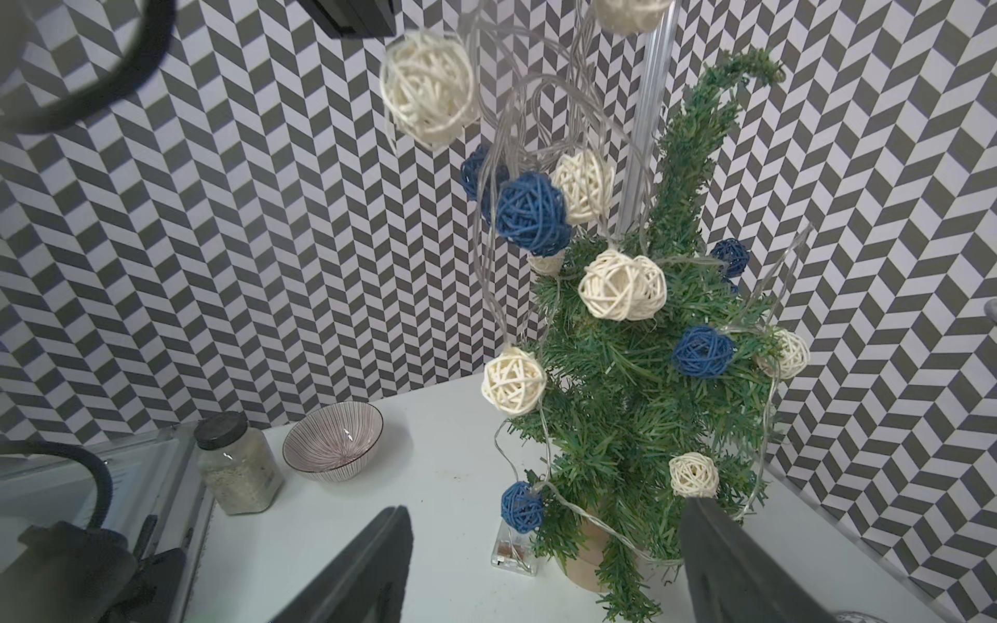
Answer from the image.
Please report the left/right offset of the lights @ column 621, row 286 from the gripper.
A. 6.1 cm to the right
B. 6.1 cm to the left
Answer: A
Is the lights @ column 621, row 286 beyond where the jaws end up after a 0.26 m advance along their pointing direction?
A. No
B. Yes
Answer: A
